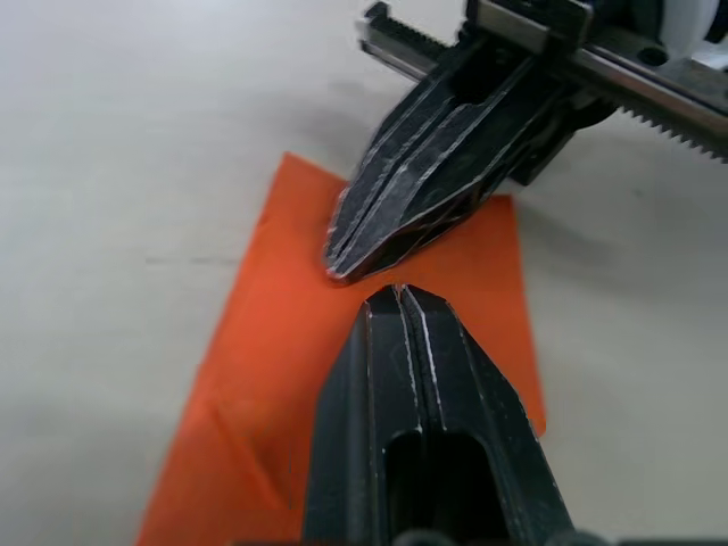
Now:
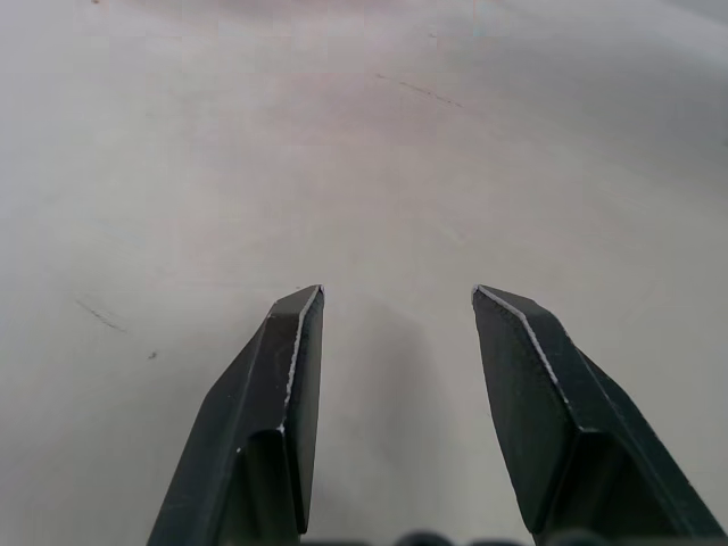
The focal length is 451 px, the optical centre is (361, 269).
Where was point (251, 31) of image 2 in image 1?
out of view
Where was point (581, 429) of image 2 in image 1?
on the gripper
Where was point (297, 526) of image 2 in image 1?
on the gripper
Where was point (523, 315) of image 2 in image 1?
on the gripper
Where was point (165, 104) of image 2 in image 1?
out of view
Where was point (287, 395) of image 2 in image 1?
on the gripper
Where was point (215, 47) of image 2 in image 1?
out of view
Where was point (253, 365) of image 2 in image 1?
on the gripper
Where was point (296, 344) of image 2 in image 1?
on the gripper
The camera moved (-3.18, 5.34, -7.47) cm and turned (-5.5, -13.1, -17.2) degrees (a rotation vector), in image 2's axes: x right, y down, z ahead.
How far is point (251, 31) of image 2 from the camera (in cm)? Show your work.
Match in image 1: out of view, so can't triangulate
Depth: about 20.1 cm
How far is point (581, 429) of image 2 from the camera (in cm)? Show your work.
Match in image 1: it moves with the camera, so can't triangulate
Depth: about 5.9 cm
